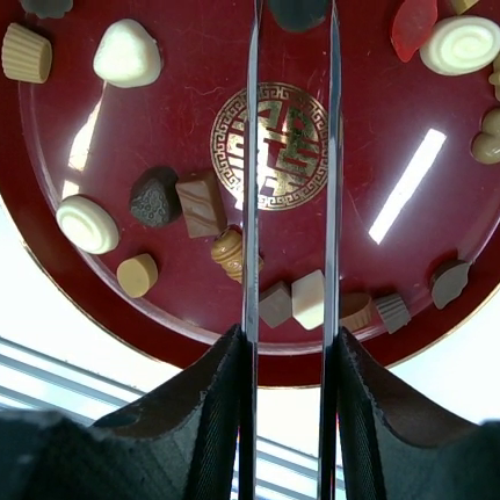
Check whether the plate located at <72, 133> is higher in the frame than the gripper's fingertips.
Yes.
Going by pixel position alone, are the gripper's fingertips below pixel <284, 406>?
No.
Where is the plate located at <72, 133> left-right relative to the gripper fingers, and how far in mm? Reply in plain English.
Best guess: 123 millimetres to the left.
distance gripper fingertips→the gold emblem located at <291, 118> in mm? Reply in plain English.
I estimate 141 millimetres.
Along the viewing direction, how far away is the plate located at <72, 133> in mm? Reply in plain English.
Its depth is about 251 millimetres.
